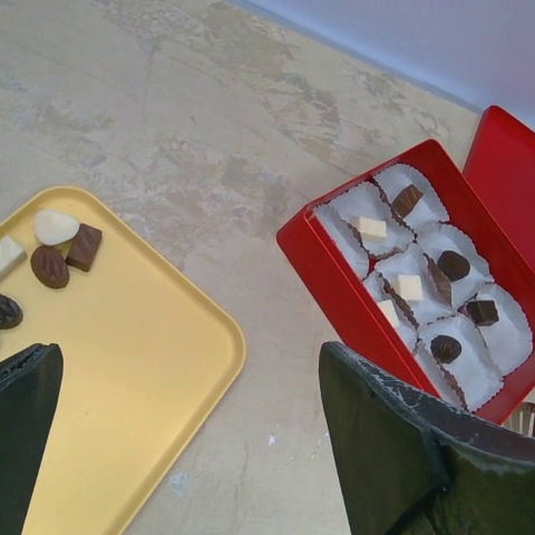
Q: lateral offset of the red box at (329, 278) from the end effector's fingertips.
a. 111 mm to the right b. 111 mm to the left
a. 111 mm to the right
How far in the gripper's pointing direction does the red box lie beyond the fingertips?
a. 52 mm b. 103 mm c. 201 mm
c. 201 mm
